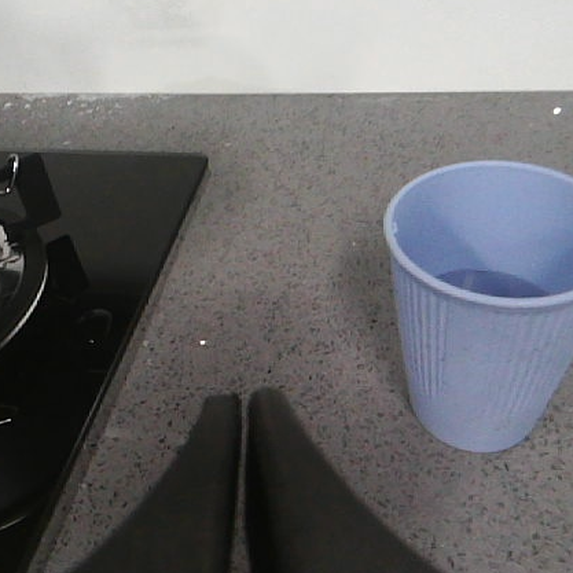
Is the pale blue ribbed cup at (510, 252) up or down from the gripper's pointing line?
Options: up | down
down
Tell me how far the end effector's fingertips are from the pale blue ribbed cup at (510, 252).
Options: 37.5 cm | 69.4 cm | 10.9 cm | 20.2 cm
20.2 cm
